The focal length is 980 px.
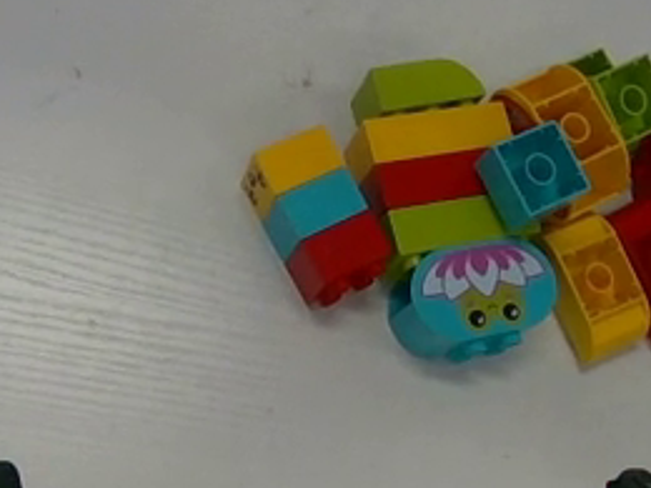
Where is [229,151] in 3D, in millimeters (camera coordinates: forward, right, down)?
(411, -39, -37)

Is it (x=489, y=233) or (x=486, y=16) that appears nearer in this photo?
(x=489, y=233)

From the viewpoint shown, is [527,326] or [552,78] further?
[552,78]

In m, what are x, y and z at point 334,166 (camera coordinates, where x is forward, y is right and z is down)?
(0.382, 0.003, -0.029)

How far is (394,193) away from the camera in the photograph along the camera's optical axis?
1.259 ft

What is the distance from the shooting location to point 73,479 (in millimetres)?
351

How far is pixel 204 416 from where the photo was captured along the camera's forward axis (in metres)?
0.371

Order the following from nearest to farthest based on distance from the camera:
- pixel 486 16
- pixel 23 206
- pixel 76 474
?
1. pixel 76 474
2. pixel 23 206
3. pixel 486 16

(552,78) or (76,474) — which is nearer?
(76,474)

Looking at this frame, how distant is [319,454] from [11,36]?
0.206m

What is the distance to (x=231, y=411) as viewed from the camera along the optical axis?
0.374 m

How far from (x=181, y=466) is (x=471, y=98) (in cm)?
18.8

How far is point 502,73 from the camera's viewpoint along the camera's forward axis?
457 mm

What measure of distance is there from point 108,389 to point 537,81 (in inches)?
8.66

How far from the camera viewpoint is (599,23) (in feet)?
1.576

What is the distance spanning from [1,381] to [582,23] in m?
0.310

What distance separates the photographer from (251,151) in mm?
413

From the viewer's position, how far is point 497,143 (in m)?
0.379

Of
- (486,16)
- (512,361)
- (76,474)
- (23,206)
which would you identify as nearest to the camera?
(76,474)

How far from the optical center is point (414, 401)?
1.291ft

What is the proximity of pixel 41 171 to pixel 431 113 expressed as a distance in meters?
0.155

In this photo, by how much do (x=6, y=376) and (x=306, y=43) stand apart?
19.0 cm

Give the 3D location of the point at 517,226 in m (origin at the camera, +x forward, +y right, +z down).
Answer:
(0.381, 0.074, -0.006)
